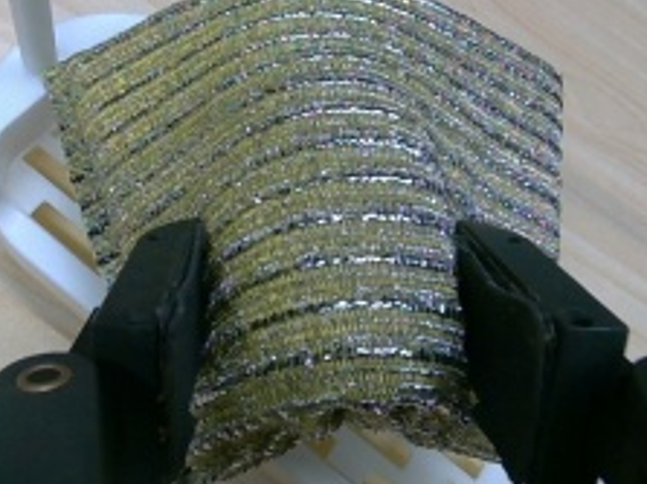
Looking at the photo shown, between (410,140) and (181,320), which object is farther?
(410,140)

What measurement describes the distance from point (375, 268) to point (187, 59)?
4.8cm

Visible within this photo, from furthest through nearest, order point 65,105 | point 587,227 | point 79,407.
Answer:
point 587,227 → point 65,105 → point 79,407

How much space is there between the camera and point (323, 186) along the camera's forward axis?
91mm

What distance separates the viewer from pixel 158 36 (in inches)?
4.20

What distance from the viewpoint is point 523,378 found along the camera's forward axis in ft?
0.257

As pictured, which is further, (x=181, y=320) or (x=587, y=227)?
(x=587, y=227)

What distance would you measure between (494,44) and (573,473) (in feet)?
0.261

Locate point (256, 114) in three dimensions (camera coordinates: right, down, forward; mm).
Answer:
(-10, -20, 96)

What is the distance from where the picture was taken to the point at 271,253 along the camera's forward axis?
0.089 meters

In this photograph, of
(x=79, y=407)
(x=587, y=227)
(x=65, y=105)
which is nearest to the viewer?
(x=79, y=407)

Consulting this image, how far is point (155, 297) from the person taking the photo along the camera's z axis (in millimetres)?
74

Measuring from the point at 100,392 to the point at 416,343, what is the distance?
41mm

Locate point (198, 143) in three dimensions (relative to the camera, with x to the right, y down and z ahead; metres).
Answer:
(-0.020, -0.016, 0.098)

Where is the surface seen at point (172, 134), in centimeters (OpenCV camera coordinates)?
(-2.5, -1.7, 10.1)

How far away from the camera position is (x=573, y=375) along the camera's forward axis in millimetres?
75

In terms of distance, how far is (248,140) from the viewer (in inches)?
3.77

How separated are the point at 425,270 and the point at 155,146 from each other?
0.048m

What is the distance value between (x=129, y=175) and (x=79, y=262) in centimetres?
3.9

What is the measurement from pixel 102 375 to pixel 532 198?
0.284 ft

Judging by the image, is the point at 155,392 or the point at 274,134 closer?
the point at 155,392

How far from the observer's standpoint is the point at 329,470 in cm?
13.3

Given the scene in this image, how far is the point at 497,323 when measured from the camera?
0.083 meters
